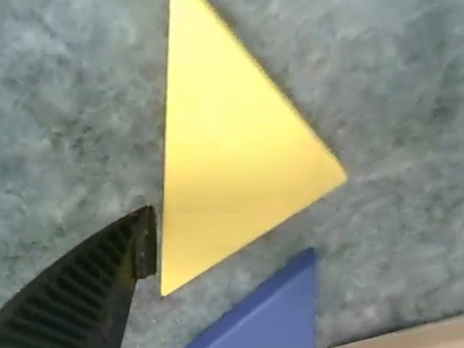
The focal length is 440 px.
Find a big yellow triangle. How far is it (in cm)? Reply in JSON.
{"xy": [225, 141], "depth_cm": 11.7}
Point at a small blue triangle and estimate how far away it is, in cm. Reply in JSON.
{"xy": [264, 322], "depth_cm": 15.2}
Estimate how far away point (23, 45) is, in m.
0.11
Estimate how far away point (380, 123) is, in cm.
12.3
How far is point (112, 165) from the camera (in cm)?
13.1
